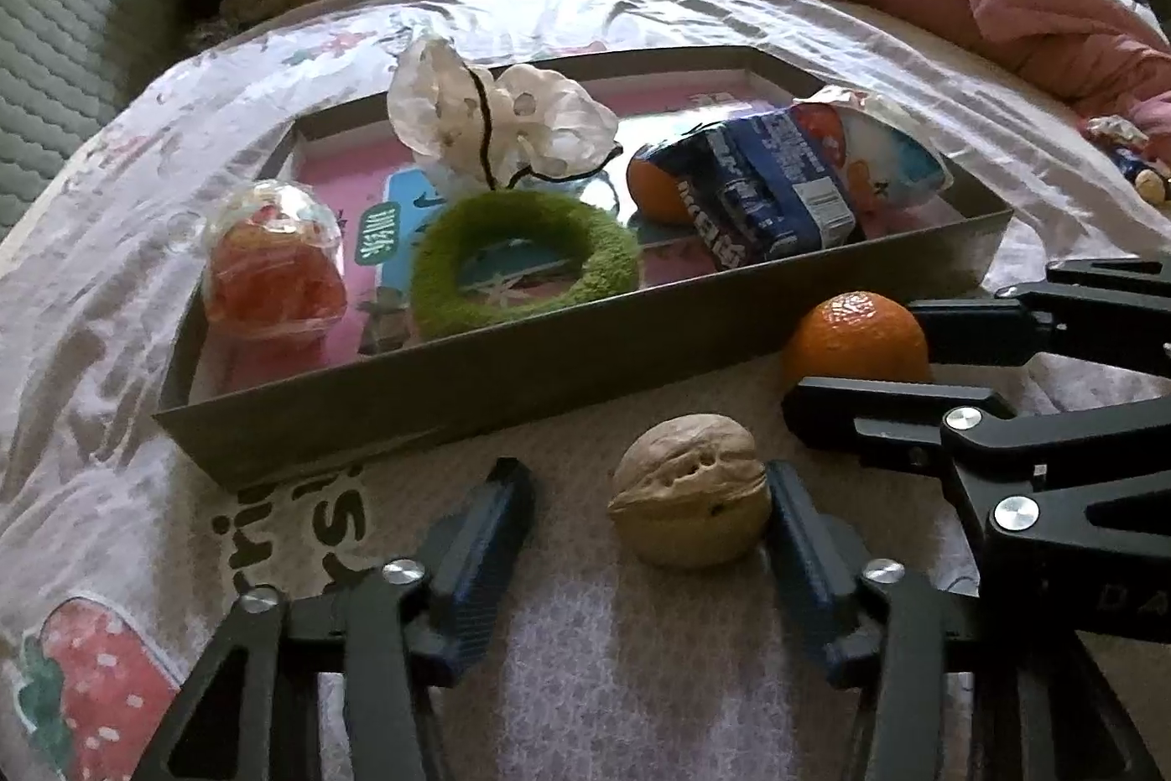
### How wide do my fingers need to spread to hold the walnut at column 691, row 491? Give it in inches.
Probably around 1.3 in.

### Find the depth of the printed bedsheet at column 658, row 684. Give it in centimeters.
8.9 cm.

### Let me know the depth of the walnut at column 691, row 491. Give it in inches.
The depth is 3.8 in.

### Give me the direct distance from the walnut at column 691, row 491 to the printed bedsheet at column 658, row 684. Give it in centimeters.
Estimated: 4.3 cm.

